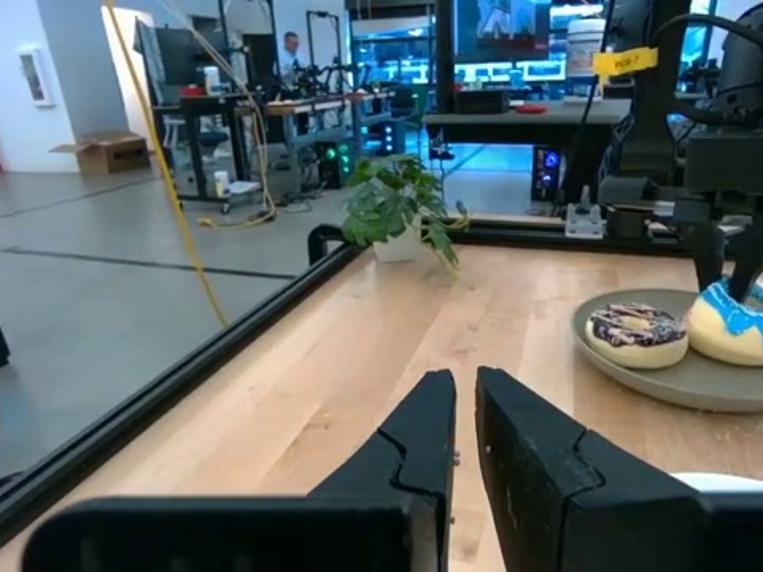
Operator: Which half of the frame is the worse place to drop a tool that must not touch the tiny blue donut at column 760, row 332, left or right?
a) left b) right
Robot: b
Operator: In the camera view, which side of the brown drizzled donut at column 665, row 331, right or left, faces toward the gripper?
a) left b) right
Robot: a
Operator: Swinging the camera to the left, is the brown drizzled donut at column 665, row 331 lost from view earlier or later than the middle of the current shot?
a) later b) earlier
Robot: b
